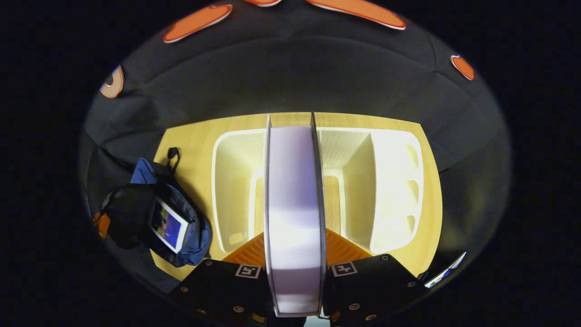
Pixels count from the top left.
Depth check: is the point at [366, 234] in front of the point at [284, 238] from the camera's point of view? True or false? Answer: false
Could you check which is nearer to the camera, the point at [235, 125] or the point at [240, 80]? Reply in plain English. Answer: The point at [240, 80] is the nearer one.
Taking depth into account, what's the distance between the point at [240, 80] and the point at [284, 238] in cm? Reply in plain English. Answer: They're about 32.9 cm apart.
